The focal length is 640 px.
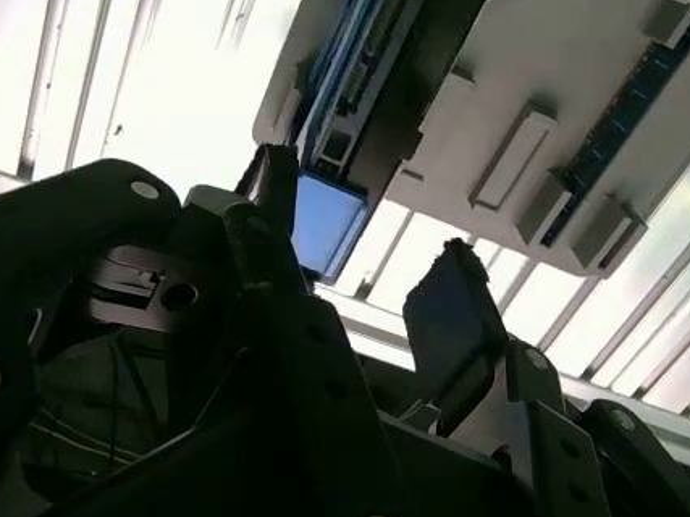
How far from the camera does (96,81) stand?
31.7 centimetres

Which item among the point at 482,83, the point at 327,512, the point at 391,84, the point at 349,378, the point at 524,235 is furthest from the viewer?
the point at 524,235

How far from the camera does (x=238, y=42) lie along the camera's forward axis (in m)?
0.31

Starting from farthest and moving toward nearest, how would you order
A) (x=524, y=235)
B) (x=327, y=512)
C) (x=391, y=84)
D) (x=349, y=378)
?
1. (x=524, y=235)
2. (x=391, y=84)
3. (x=349, y=378)
4. (x=327, y=512)

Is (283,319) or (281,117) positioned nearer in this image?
(283,319)

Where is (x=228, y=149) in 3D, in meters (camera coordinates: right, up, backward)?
(-0.061, 0.057, -0.336)

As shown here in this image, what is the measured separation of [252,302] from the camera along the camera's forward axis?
93 mm

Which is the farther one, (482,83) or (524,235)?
(524,235)

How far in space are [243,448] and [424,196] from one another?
0.905 feet

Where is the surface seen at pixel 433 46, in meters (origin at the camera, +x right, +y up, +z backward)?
(0.022, 0.052, -0.158)

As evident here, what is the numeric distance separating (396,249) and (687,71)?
16.8 cm

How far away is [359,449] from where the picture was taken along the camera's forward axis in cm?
7.2

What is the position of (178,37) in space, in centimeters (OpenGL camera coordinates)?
(-8.0, 10.6, -30.7)

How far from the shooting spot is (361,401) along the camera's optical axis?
80mm

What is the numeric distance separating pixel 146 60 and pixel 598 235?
247 millimetres

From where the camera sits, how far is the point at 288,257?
0.11m

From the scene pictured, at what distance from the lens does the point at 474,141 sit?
0.33 meters

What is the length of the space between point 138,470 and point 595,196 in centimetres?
32.0

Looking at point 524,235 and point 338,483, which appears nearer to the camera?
point 338,483

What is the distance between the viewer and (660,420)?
437 mm

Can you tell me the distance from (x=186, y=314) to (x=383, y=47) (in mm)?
89

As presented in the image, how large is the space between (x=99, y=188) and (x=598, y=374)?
0.39 meters

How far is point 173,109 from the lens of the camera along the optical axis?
1.065 feet
